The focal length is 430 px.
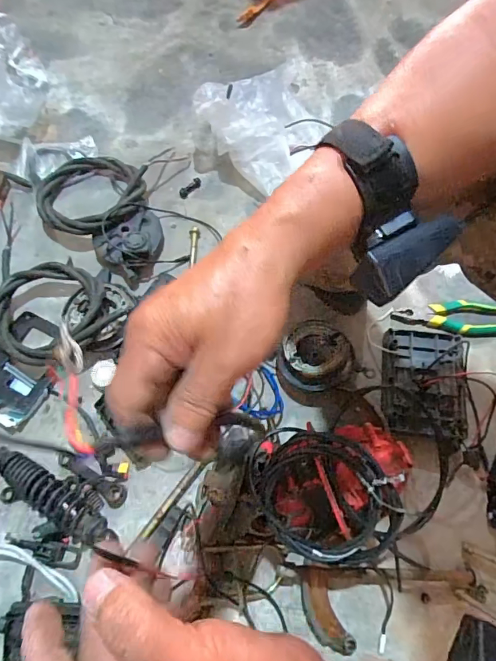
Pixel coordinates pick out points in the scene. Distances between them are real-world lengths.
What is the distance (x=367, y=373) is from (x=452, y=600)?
1.108 ft

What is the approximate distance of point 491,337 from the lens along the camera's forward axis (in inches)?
29.10

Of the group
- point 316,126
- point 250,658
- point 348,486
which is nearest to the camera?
point 250,658

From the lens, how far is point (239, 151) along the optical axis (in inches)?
30.90

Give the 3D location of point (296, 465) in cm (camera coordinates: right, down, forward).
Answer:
(6.1, 17.2, 54.5)

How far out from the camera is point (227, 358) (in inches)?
8.60

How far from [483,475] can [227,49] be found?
0.974 metres

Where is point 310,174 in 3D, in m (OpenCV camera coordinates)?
(0.035, -0.087, 0.239)

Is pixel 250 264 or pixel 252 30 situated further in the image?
pixel 252 30

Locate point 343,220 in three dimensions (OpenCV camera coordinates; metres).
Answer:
(0.052, -0.060, 0.236)

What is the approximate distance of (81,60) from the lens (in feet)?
3.053

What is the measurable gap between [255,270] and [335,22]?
1011 mm

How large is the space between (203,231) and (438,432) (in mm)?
529

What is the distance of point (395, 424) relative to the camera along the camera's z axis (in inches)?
26.34

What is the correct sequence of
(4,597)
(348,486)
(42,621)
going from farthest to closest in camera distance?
1. (4,597)
2. (348,486)
3. (42,621)

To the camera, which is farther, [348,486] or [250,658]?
[348,486]

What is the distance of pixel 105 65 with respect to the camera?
0.925 m

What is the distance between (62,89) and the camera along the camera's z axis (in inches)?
35.53

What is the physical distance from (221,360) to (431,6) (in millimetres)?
1177

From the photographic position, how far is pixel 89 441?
685 mm

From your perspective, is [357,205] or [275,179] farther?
[275,179]

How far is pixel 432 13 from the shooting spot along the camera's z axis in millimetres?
984

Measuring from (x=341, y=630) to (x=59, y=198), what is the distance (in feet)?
2.834
